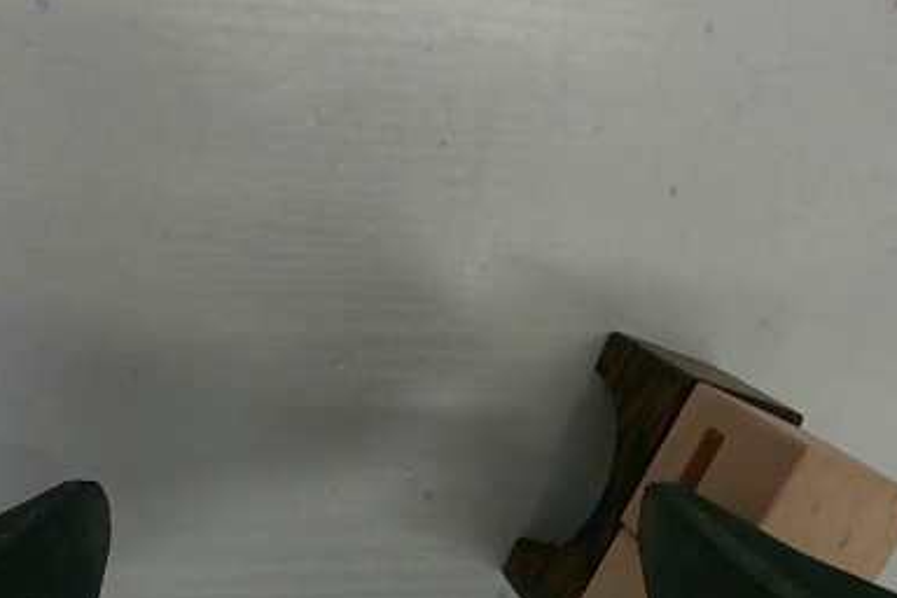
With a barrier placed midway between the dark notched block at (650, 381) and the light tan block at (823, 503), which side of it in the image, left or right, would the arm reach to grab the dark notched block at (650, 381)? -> left
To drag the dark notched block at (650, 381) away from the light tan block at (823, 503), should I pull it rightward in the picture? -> no
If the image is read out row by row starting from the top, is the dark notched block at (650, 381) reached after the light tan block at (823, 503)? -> no
